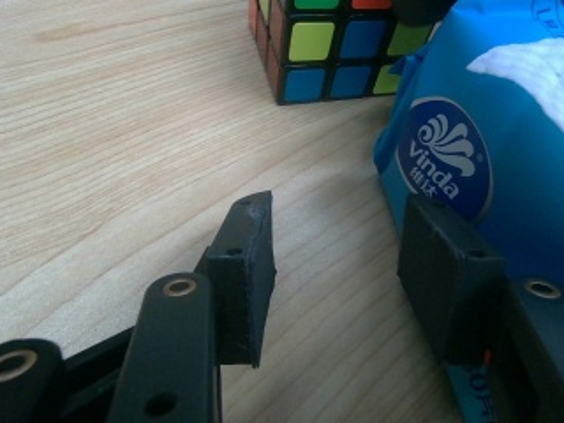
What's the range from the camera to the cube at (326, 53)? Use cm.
13.2 cm
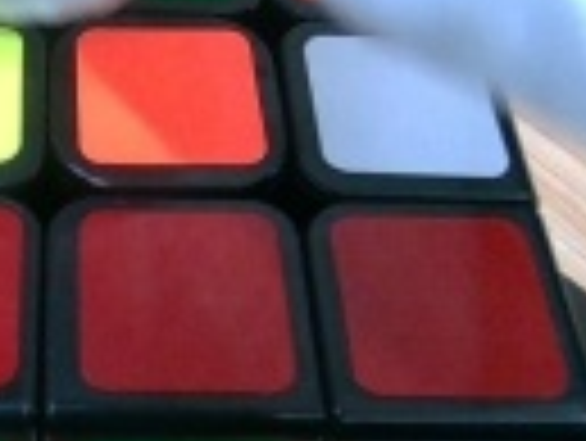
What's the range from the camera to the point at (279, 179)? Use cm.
8.1 cm
